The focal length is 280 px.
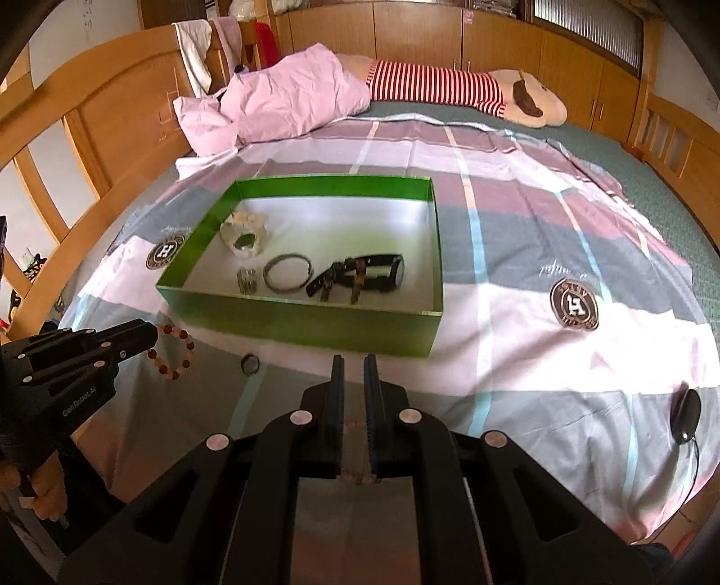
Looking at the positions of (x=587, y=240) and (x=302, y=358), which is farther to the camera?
(x=587, y=240)

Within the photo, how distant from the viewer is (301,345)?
0.851 feet

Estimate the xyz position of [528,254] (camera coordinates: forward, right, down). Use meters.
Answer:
(0.315, 0.229, -0.051)

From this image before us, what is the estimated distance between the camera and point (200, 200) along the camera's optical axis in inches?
17.89

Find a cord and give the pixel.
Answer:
[697,458]

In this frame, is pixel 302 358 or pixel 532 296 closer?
pixel 302 358

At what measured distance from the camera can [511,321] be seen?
0.847 ft

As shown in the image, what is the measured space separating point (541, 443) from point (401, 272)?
0.731 feet

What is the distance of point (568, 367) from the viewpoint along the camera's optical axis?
212 mm

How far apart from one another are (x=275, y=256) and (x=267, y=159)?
0.331 m

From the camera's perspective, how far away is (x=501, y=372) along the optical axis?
22.5 centimetres

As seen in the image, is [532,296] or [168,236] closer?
[532,296]

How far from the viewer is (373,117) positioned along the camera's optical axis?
68.1 centimetres

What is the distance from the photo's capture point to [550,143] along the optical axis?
1.799 feet

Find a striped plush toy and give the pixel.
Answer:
(450,90)

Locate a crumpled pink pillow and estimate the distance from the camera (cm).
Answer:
(288, 104), 57.5 cm

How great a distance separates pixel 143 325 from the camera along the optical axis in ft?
0.494

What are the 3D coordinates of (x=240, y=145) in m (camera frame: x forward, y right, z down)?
(0.548, -0.272, -0.350)

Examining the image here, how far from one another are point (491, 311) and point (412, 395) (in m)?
0.125

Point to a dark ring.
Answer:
(250, 363)

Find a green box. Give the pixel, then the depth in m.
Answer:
(315, 322), 0.219 m

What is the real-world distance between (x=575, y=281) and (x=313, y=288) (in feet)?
1.097
